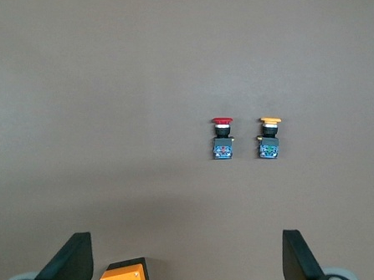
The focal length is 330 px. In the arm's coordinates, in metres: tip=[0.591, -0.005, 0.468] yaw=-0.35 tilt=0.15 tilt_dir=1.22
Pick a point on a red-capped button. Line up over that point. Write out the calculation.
Red-capped button: at (223, 138)
Spot straight below the gripper: (200, 156)
Gap right in the picture ≈ 0.042 m
Gap up in the picture ≈ 0.037 m
Picture right, in the arm's axes = (cos(yaw), sin(yaw)) = (cos(-0.35), sin(-0.35)) = (0.939, -0.343)
Picture up, in the arm's axes = (-sin(yaw), cos(yaw)) = (0.343, 0.939)
Move = gap right × picture right + gap up × picture up = 0.042 × (0.939, -0.343) + 0.037 × (0.343, 0.939) = (0.052, 0.020) m
New position = tip + move = (0.591, -0.005) + (0.052, 0.020) = (0.643, 0.015) m
Distance to move = √(0.052² + 0.020²) = 0.056 m
Lined up before the move (within 0.02 m)? 0.056 ≥ 0.02, so no
